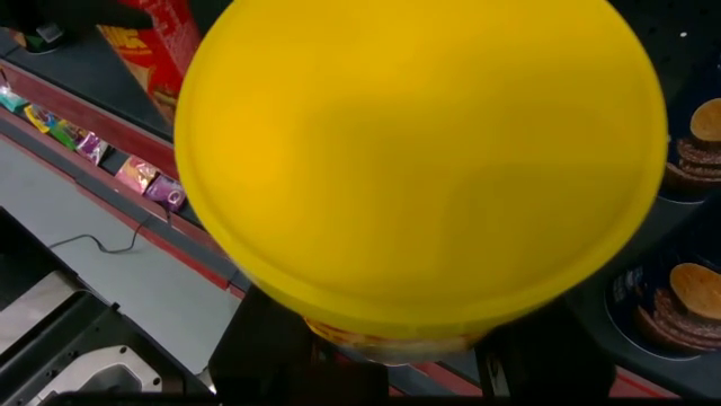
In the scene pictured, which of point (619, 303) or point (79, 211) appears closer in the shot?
point (619, 303)

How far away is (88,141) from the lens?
1.006m

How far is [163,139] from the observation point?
1.304 feet

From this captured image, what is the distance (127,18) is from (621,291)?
1.209 feet

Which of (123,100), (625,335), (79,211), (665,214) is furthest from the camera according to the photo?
(79,211)

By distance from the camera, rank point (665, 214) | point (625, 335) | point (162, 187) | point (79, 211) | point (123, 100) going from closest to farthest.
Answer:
1. point (625, 335)
2. point (665, 214)
3. point (123, 100)
4. point (162, 187)
5. point (79, 211)

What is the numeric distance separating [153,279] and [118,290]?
0.423 ft

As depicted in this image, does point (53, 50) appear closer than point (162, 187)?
Yes

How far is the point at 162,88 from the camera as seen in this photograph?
0.982ft

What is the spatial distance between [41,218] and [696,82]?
192.7 centimetres

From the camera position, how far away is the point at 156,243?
1325mm

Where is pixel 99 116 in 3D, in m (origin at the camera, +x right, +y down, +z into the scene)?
(-0.306, -0.105, 0.436)

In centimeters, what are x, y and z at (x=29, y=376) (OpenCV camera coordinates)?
(-36.7, 19.0, 41.6)

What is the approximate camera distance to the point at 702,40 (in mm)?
335

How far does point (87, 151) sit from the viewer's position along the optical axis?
98.8cm

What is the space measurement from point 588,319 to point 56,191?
1.896 meters

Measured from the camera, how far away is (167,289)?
4.177 ft

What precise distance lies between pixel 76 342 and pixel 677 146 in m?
0.631

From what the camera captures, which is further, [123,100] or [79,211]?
[79,211]

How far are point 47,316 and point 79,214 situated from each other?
4.163 feet

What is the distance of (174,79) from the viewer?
0.967ft

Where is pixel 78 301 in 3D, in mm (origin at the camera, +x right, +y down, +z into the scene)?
(-347, 119, 458)

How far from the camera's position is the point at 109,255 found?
136.2 cm
